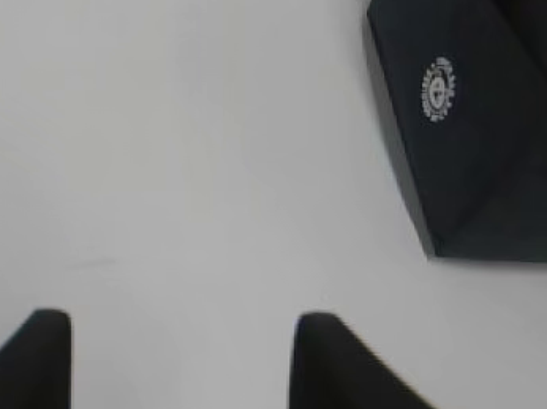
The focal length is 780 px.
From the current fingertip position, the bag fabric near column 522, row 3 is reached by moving 16 centimeters right, 1 centimeter up and 26 centimeters forward.
